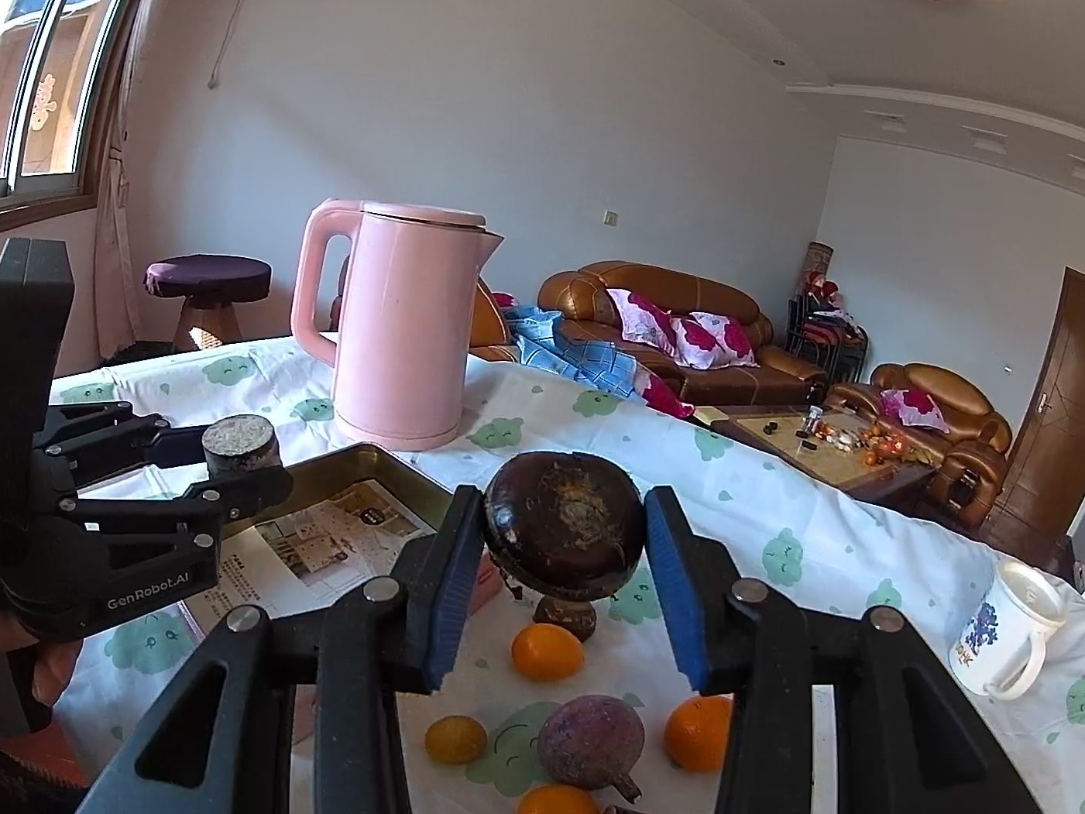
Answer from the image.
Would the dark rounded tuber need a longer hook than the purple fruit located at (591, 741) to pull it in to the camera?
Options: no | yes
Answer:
no
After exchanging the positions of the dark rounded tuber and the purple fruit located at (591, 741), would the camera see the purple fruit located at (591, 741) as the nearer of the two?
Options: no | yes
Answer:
yes
